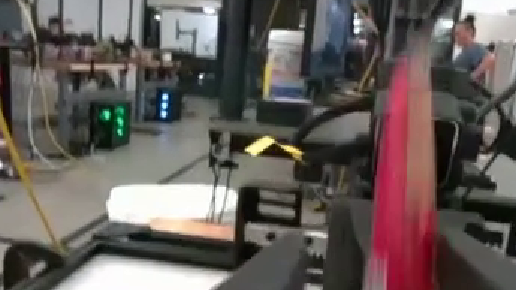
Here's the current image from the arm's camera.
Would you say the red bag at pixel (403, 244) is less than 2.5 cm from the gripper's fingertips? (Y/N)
Y

